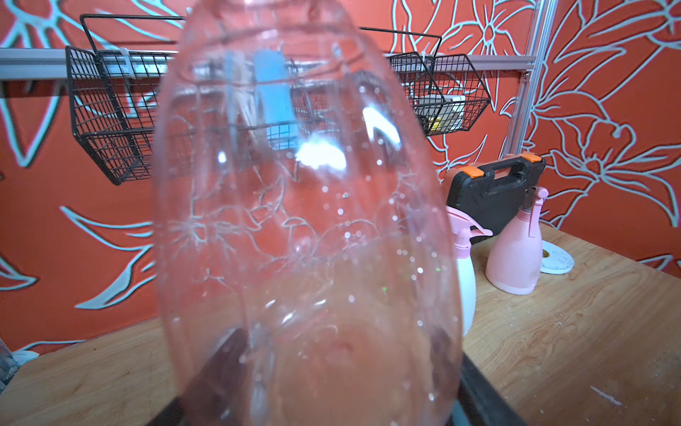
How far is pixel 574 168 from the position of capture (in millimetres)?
641

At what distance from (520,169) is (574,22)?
38.1 centimetres

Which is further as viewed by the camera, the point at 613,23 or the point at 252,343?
the point at 613,23

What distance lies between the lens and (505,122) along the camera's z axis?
28.77 inches

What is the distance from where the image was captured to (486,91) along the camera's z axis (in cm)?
63.2

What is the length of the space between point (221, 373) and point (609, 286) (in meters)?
0.662

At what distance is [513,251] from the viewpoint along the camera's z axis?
0.431 meters

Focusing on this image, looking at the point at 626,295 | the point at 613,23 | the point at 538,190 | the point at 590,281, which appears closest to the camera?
the point at 538,190

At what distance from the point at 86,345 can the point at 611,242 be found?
1.131 meters

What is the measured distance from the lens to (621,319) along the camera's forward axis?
0.385 m

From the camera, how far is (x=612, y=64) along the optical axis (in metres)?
0.543

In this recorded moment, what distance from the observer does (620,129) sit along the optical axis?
0.553 metres

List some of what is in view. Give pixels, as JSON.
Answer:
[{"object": "transparent bottle", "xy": [306, 221]}]

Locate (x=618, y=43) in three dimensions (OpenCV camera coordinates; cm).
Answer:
(60.8, -33.7, 52.6)

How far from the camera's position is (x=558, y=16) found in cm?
60.0

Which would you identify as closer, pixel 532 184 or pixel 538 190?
pixel 538 190

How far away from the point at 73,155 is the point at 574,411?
0.699 metres

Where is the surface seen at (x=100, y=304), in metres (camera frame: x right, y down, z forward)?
(-0.398, 0.150, 0.387)
